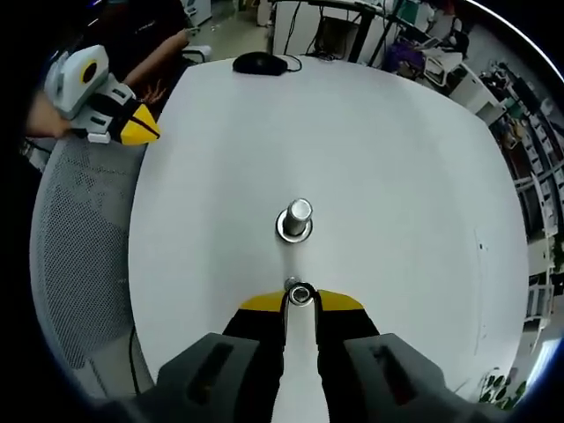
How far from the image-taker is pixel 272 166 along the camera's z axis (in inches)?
8.69

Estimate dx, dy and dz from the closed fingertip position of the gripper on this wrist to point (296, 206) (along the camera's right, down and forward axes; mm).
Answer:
(-8, -58, 7)

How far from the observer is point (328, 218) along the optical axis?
0.676 feet

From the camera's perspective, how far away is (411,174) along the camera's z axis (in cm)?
24.1

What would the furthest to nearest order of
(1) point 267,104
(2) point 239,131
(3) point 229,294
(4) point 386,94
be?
(4) point 386,94, (1) point 267,104, (2) point 239,131, (3) point 229,294

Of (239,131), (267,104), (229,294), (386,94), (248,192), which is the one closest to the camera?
(229,294)

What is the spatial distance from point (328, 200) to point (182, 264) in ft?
0.595

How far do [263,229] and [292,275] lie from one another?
0.057 metres

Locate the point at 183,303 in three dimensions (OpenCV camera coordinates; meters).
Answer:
(-0.119, 0.102, 0.160)

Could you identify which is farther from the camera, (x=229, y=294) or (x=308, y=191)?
(x=308, y=191)

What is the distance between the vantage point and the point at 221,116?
24.3 cm

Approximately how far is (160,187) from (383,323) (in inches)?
12.85

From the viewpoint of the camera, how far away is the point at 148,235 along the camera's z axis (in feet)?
0.583

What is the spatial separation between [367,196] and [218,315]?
220 millimetres

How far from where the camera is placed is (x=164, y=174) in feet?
0.672

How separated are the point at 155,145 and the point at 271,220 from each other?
0.222 m

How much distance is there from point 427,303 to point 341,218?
177mm

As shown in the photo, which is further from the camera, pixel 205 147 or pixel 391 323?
pixel 205 147

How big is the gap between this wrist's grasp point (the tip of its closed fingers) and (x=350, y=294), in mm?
82

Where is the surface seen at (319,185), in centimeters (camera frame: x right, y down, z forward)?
(3.2, -3.0, 21.8)

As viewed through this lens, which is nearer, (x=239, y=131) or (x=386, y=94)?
(x=239, y=131)

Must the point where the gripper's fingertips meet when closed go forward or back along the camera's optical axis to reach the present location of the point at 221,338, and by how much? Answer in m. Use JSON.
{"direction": "back", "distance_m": 0.074}

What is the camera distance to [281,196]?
209 mm

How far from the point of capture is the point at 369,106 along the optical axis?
0.284 m

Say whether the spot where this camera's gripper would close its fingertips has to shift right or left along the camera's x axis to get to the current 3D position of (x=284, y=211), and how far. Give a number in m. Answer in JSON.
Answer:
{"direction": "left", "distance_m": 0.019}

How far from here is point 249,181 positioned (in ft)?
0.694

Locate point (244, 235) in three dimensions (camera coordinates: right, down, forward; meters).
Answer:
(-0.050, 0.027, 0.191)
